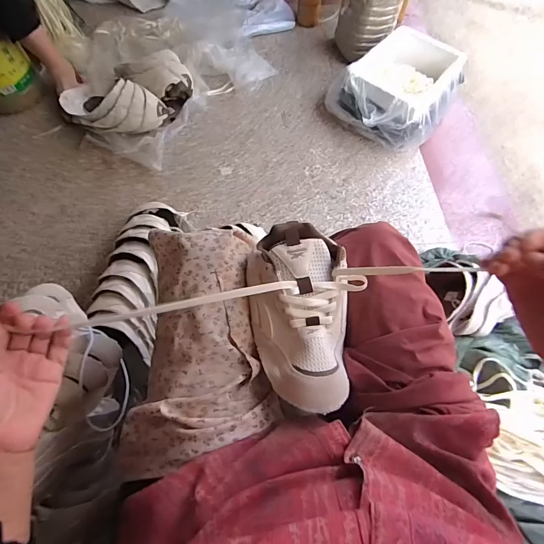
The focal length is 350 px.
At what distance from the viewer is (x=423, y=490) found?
28.1cm

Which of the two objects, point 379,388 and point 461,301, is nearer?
point 379,388

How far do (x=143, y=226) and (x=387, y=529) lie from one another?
74.1 centimetres

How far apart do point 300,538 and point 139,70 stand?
3.927ft

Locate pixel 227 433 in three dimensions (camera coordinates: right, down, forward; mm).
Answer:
(-43, 157, 362)

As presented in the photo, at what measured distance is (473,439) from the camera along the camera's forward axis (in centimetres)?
37.1

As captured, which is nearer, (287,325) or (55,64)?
(287,325)

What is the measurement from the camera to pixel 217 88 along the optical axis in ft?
3.87

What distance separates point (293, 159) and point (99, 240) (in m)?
0.59

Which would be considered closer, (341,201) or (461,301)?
(461,301)

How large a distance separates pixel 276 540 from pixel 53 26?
1.48m

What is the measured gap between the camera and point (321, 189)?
1013 millimetres

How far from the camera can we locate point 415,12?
149.8 cm

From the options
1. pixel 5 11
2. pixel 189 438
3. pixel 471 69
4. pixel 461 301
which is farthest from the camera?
pixel 471 69

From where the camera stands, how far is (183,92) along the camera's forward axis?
106.4 cm

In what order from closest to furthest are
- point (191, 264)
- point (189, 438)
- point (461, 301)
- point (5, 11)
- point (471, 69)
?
1. point (189, 438)
2. point (191, 264)
3. point (461, 301)
4. point (5, 11)
5. point (471, 69)

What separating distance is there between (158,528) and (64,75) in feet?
4.04

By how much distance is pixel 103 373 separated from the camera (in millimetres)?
561

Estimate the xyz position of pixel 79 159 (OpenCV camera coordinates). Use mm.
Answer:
(-558, -335, 1020)

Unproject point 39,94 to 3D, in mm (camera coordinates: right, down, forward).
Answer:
(-713, -552, 1064)

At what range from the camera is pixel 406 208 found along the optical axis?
100.1 centimetres

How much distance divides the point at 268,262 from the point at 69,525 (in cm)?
56.5

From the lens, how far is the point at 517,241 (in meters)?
0.30
